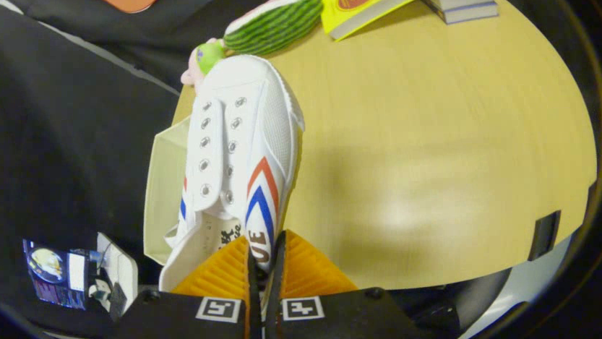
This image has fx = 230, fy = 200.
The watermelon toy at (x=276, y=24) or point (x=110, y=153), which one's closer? watermelon toy at (x=276, y=24)
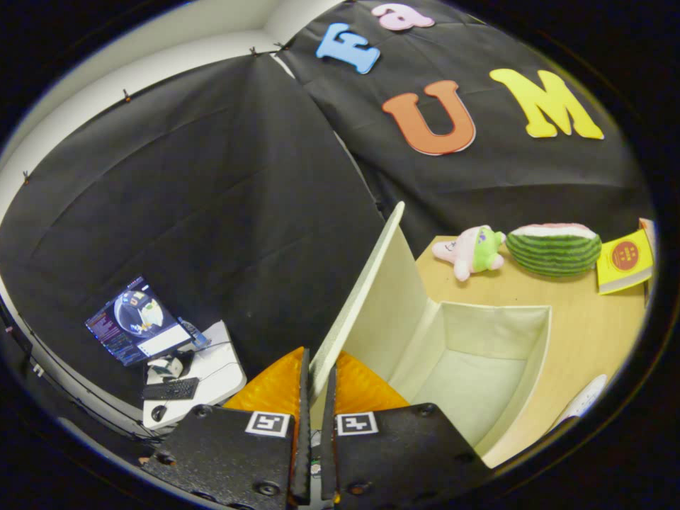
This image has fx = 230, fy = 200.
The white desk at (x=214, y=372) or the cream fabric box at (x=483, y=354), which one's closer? cream fabric box
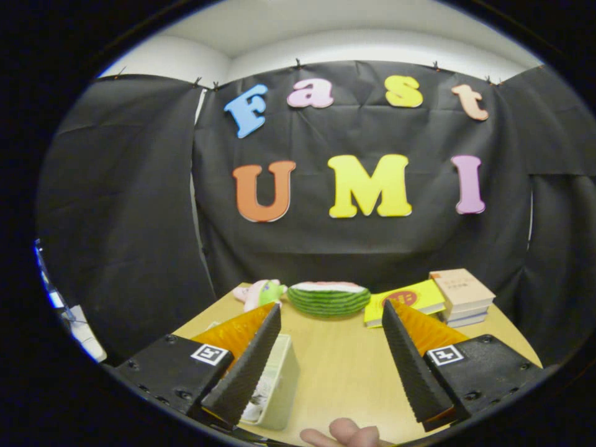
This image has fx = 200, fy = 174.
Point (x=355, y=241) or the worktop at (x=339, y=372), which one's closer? worktop at (x=339, y=372)
